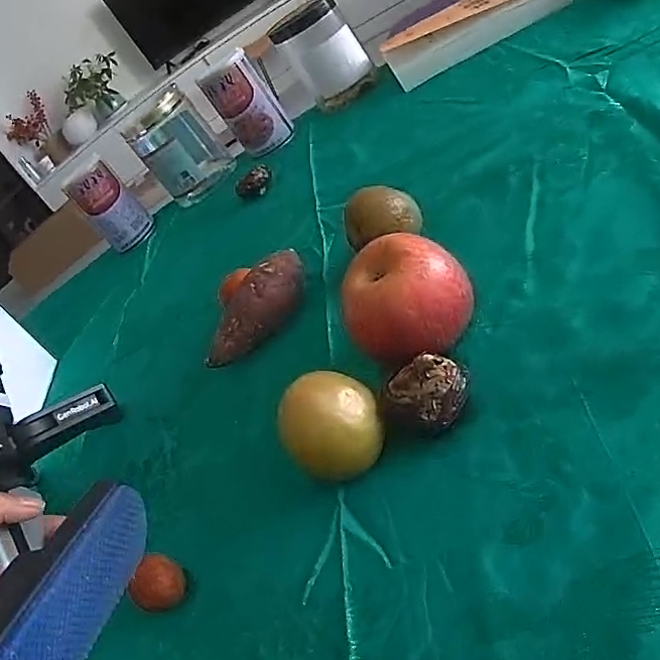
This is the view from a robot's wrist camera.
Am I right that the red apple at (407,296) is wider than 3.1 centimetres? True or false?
True
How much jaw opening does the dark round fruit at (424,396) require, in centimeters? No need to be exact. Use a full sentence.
The dark round fruit at (424,396) is roughly 4 centimetres across.
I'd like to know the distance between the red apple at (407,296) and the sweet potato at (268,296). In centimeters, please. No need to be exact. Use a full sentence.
The estimated distance from the sweet potato at (268,296) to the red apple at (407,296) is 14 centimetres.
